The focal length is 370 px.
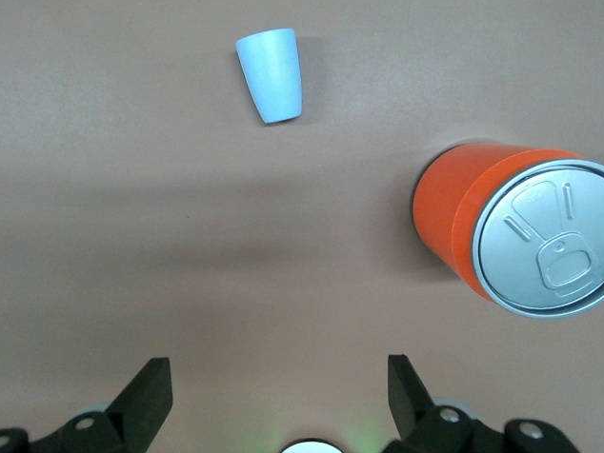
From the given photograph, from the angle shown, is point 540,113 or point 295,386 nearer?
point 540,113

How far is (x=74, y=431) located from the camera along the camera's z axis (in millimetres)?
101

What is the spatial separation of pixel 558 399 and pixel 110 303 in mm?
790

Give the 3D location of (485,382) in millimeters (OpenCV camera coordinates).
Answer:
(318, 270, 631)

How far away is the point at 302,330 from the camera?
622 millimetres

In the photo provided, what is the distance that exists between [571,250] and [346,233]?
0.959ft

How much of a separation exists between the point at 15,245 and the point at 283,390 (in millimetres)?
512

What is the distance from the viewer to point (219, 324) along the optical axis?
24.62 inches

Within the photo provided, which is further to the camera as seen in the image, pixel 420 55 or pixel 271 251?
pixel 271 251

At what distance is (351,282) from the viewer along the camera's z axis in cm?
59.5

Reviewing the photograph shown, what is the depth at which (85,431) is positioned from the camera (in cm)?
10.0

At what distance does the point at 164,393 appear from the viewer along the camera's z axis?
0.146m

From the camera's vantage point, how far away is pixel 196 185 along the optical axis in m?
0.566

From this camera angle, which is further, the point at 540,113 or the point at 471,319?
the point at 471,319

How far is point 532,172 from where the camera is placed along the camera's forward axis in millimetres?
344

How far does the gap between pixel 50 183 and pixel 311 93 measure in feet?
1.402

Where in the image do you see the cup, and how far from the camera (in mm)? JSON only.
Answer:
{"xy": [270, 73], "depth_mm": 463}

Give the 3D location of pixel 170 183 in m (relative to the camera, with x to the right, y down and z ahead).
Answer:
(-0.203, -0.067, 0.567)

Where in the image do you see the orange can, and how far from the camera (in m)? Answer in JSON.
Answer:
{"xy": [454, 216], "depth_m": 0.397}
